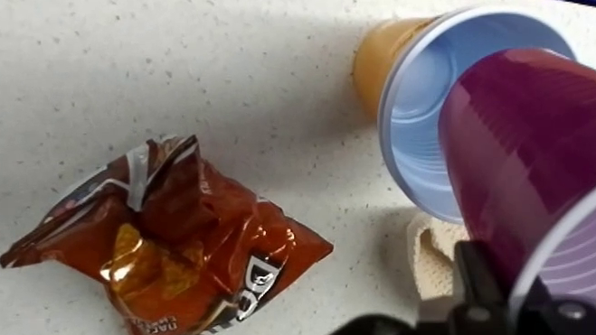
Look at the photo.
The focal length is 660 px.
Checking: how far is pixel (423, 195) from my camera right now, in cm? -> 27.8
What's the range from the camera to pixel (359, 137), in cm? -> 39.5
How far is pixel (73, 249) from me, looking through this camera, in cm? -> 30.9
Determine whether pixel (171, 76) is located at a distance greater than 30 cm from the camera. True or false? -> true
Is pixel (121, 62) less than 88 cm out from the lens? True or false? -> true
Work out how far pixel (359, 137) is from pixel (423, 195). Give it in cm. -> 12.1
